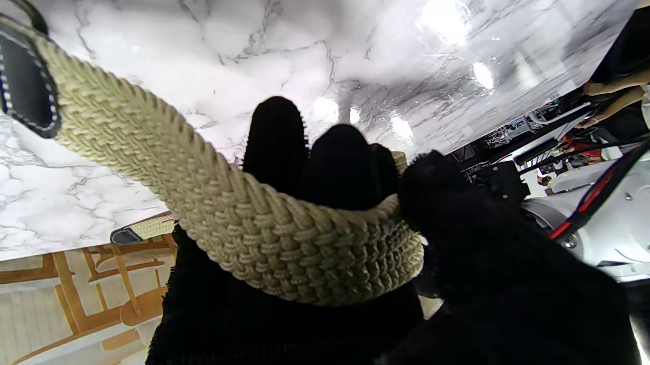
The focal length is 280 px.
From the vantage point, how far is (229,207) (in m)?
0.074

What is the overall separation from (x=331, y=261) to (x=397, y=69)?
24.7 centimetres

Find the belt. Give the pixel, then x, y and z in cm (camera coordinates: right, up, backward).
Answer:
[228,217], at (-2.4, -0.9, -7.5)

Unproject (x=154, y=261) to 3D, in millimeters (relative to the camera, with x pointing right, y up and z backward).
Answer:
(-377, -174, -637)

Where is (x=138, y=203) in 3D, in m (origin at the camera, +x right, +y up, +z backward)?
(-0.218, -0.021, -0.335)

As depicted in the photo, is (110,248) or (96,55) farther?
(110,248)

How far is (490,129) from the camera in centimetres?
70.2

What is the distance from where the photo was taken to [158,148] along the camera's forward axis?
84mm

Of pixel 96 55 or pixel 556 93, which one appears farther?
pixel 556 93

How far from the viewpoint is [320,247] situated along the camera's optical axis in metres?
0.071

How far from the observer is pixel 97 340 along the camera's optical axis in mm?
483

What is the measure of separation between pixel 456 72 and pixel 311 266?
337 millimetres

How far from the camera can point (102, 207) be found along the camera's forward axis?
0.311 metres

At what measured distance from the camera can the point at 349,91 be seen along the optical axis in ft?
0.907

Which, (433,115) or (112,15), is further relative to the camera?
(433,115)

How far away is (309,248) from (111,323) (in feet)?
2.078

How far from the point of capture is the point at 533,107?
0.664 meters

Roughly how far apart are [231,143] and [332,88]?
115 mm
